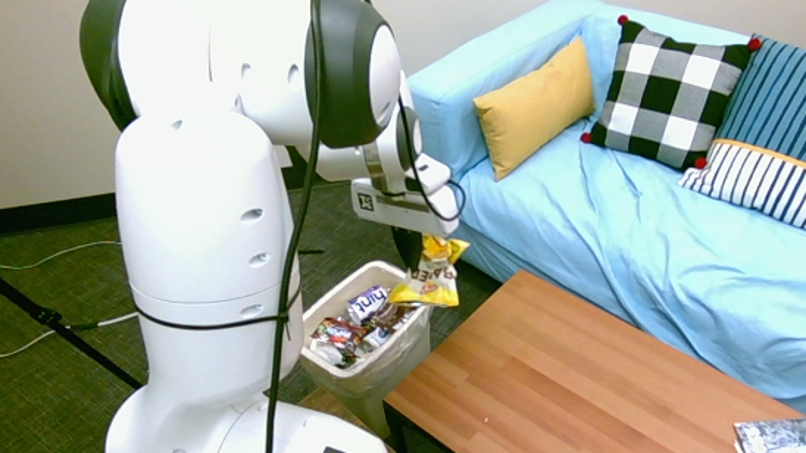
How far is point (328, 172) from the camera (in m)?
0.812
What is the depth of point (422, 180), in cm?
89.4
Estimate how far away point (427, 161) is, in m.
0.926
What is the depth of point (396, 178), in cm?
90.4
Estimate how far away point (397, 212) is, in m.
0.971
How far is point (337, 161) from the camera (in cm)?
79.7
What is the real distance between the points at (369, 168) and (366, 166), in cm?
0.5
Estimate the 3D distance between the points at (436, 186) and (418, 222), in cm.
7.2
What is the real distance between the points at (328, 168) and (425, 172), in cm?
16.1
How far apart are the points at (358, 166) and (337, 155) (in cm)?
3.2
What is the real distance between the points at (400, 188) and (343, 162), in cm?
13.8
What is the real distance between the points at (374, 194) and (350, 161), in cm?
18.2
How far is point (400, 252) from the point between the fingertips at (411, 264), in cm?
3.4
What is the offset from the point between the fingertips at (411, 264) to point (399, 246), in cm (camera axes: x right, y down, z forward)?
-1.8, -2.9, -3.0
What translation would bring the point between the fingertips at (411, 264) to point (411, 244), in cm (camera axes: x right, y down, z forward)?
0.4, -3.1, -3.8
